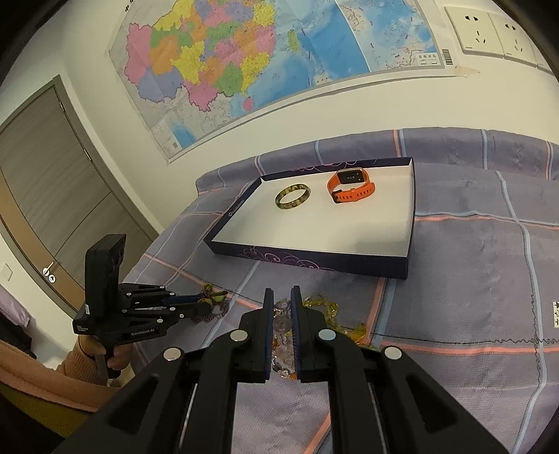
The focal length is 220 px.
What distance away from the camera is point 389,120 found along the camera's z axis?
0.303m

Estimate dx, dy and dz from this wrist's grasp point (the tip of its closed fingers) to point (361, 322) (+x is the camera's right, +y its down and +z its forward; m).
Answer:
(0.068, 0.033, 0.037)

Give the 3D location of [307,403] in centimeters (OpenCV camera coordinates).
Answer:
(2.2, 12.8, 13.3)

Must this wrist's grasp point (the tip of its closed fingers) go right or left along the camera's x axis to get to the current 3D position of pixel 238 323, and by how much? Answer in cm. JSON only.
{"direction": "left", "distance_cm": 4.9}

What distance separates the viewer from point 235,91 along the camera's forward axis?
1.302ft

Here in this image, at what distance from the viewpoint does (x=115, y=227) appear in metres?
1.145

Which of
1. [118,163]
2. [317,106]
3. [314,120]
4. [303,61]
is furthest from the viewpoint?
[118,163]

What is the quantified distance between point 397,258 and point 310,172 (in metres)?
0.248

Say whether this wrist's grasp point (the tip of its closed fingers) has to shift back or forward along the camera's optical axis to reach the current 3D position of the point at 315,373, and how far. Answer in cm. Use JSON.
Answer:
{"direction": "back", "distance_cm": 6.8}

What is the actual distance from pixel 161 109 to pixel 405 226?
0.762 meters

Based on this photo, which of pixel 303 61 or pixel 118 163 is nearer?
pixel 303 61

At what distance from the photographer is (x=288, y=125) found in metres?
0.417

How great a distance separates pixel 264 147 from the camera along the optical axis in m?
0.493

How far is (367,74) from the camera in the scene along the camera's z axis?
0.258 metres

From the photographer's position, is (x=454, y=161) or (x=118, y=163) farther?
(x=118, y=163)

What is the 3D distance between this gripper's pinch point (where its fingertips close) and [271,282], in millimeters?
121

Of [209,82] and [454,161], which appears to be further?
[209,82]

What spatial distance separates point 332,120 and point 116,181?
4.785 feet

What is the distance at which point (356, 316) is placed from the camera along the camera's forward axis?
0.567ft

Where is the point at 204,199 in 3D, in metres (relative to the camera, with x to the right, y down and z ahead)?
(-0.214, -0.119, 0.571)

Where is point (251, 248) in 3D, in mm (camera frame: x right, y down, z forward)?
(-37, 9, 269)

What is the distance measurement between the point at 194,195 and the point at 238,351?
2.896 ft

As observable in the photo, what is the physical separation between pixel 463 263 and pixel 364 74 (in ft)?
1.067

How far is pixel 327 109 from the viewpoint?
0.350 metres

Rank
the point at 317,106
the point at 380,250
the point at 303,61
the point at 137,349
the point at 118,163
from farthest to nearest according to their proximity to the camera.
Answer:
the point at 118,163, the point at 317,106, the point at 303,61, the point at 137,349, the point at 380,250

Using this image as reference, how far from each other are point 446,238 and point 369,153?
23.5 cm

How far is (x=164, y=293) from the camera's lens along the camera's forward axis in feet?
0.832
